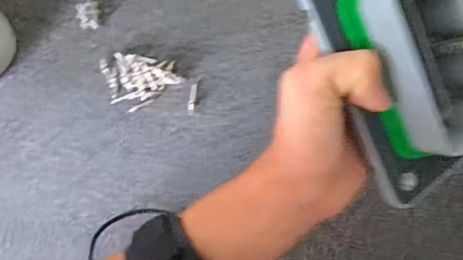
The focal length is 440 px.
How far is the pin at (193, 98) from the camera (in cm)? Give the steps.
Edges: (194, 82), (190, 114)
True size: about 3.2 cm
Apparent size = sqrt((194 - 190)^2 + (114 - 82)^2) = 32 px
Depth = focal length * true size / apparent size = 440 * 3.2 / 32 = 44.0 cm
